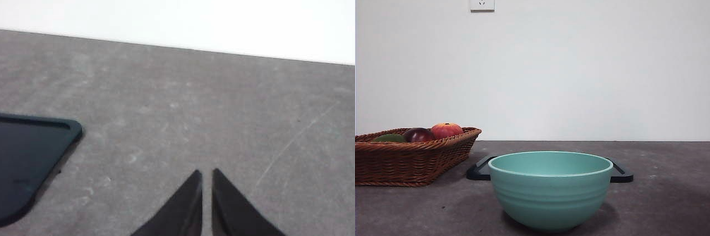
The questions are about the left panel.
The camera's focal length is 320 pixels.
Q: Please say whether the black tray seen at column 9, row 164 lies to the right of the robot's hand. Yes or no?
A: No.
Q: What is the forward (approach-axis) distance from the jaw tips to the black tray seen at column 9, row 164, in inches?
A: Approximately 6.9 inches.
